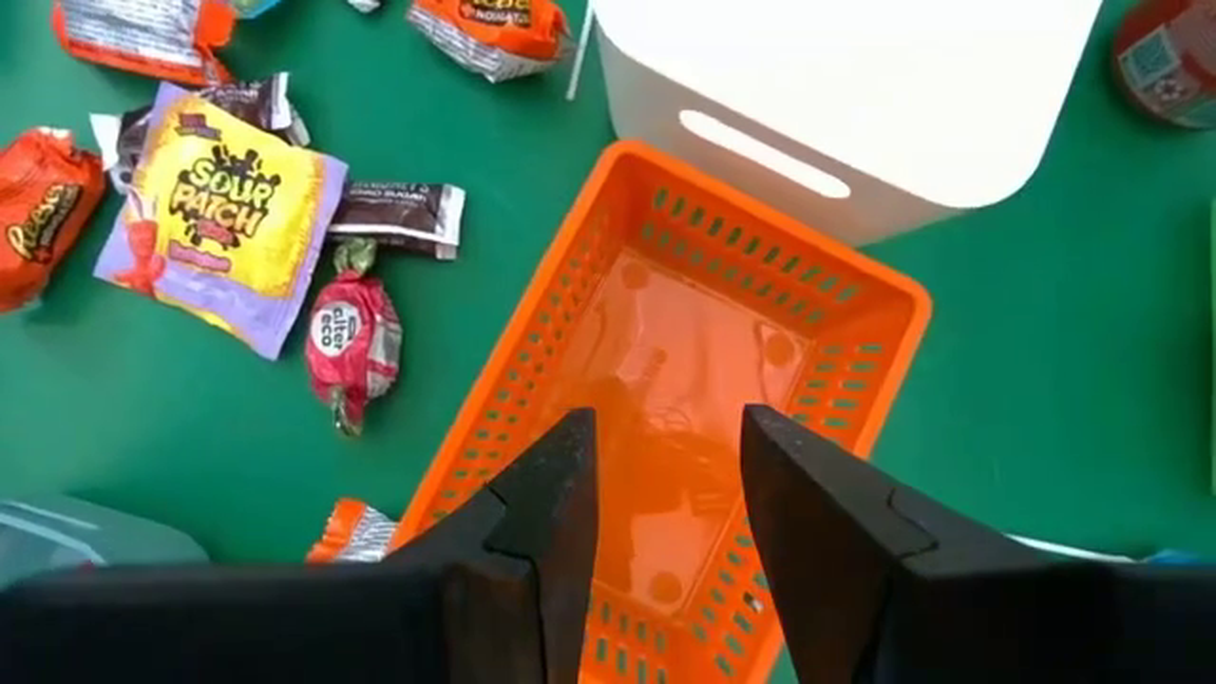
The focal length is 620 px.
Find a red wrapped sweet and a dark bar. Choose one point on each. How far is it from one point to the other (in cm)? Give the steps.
Red wrapped sweet: pixel (356, 342), depth ≈ 22.3 cm
Dark bar: pixel (396, 209), depth ≈ 23.5 cm
Difference in the image plane ≈ 5.2 cm
Depth difference = 23.5 − 22.3 = 1.2 cm
Total distance = √(difference in the image plane² + depth difference²) = √(5.2² + 1.2²) = 5.3 cm
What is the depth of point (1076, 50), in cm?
17.7
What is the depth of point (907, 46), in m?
0.176
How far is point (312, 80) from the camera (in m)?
0.254
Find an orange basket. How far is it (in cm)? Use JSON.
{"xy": [722, 323], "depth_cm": 24.4}
